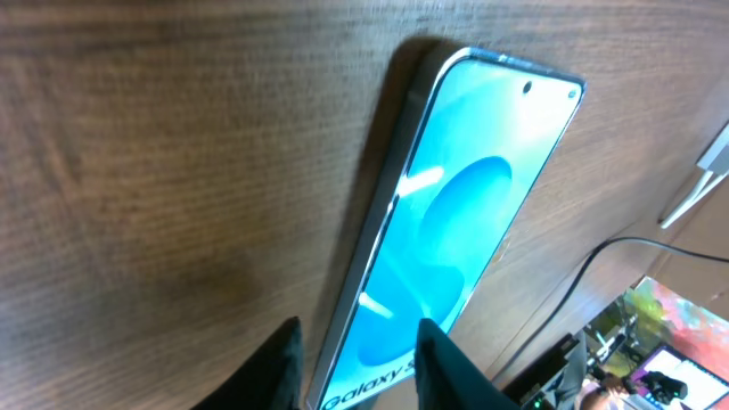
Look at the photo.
fingertips to the phone near column 492, row 104	68 millimeters.
